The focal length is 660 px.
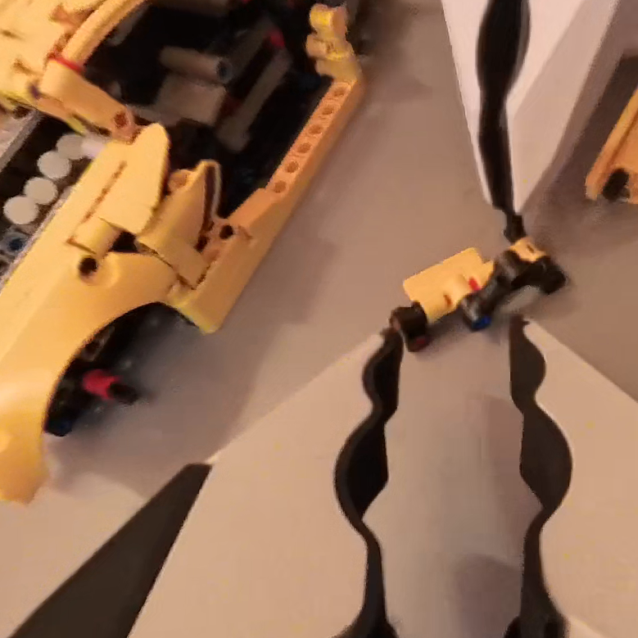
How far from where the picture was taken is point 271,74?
0.788 feet

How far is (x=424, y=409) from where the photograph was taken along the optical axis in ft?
0.59

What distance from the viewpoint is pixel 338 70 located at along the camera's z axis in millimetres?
234

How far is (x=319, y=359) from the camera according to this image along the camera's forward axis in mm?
201

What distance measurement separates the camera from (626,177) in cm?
17.1
